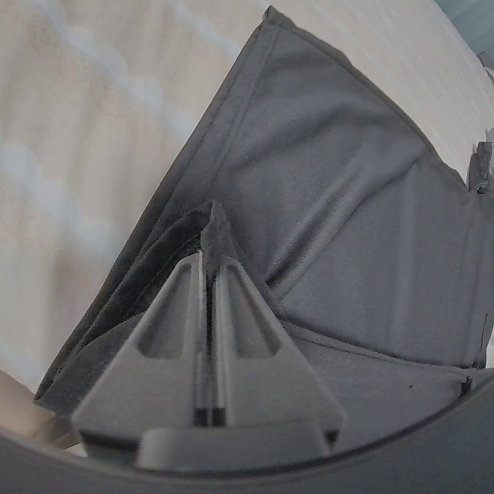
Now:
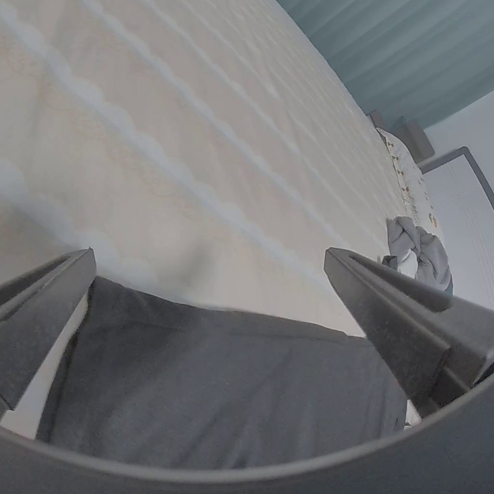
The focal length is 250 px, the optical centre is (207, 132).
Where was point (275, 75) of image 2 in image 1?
out of view
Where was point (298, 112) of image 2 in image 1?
[392, 4]
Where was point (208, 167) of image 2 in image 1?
out of view
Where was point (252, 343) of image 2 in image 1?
[363, 89]
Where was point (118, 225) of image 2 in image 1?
out of view
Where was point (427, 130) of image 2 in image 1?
out of view
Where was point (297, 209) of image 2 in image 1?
[392, 51]
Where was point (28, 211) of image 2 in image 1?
out of view
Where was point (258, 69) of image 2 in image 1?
out of view
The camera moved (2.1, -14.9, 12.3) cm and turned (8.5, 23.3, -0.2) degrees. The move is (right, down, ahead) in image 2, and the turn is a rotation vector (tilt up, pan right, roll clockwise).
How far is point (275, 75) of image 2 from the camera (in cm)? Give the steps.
Same point in image 1: out of view, so can't triangulate
Depth by eye ≈ 42.1 cm
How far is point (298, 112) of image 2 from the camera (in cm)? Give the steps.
Same point in image 1: (392, 4)
Lens distortion: too large to triangulate
Depth by eye ≈ 41.2 cm
